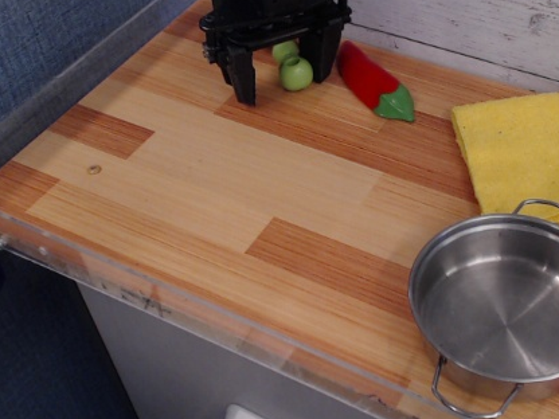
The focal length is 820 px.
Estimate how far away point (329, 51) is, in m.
0.541
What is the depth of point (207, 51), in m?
0.497
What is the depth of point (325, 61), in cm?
54.6
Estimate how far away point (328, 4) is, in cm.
52.6
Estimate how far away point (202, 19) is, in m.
0.487
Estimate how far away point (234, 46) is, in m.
0.496
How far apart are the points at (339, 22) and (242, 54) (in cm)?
6.8
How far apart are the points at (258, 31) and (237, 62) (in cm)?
2.6
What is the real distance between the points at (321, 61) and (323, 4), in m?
0.039
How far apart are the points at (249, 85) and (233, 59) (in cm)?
2.8
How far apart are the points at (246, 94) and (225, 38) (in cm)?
4.6
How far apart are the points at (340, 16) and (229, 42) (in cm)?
7.6
